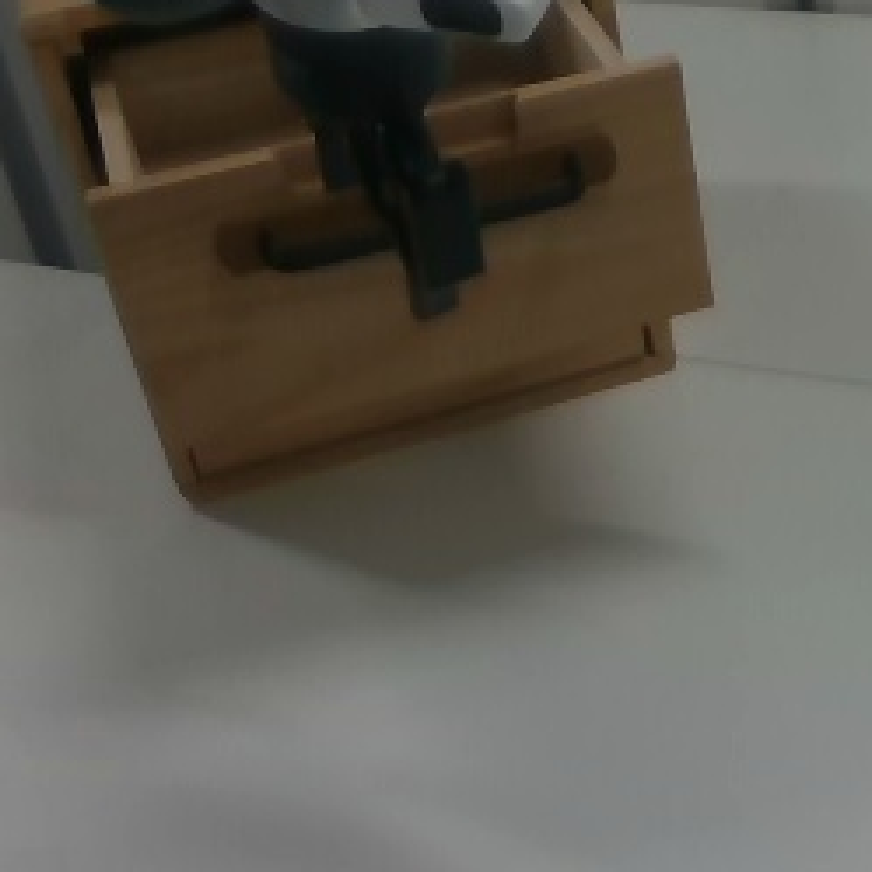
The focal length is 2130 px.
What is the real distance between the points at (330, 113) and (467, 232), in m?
0.075
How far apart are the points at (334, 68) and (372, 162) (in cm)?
6.6
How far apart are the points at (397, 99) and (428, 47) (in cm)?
2.5
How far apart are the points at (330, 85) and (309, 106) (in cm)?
2.0
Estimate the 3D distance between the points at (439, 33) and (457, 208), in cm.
7.2
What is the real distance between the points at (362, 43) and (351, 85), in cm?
2.3
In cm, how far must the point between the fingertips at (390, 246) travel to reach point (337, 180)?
4.5
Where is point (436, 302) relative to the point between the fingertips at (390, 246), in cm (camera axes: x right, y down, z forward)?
2.8, 3.0, -4.3
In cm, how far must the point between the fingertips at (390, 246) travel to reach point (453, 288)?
6.1
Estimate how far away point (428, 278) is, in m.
0.907
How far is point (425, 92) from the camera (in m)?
0.880
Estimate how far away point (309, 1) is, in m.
0.817
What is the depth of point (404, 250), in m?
0.922
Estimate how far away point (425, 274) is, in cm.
90.9
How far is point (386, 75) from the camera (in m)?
0.860
